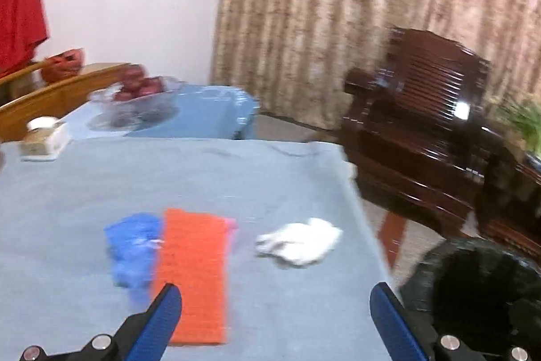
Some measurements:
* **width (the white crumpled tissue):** 5 centimeters
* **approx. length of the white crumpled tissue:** 10 centimeters
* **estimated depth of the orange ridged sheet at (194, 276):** 24 centimeters
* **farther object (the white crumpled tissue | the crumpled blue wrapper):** The white crumpled tissue
